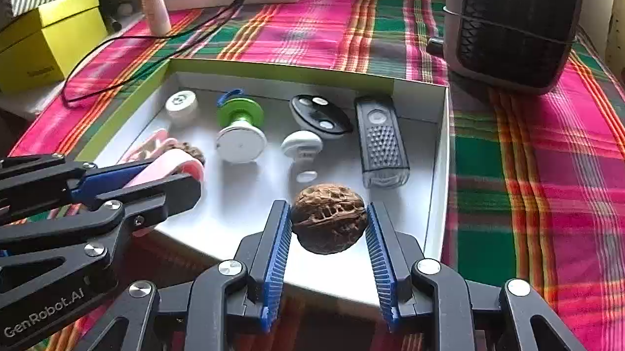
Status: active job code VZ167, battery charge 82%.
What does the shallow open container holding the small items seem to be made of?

It seems to be made of cardboard.

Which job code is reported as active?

The active job code is VZ167.

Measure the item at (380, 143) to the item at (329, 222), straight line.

Around 82 mm.

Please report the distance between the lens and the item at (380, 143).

Around 176 mm.

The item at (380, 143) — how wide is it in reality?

Around 25 mm.

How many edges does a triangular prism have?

Nine edges.

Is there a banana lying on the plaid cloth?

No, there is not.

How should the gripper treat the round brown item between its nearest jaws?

It should hold the item with a firm but moderate grip, so that it neither slips nor cracks.

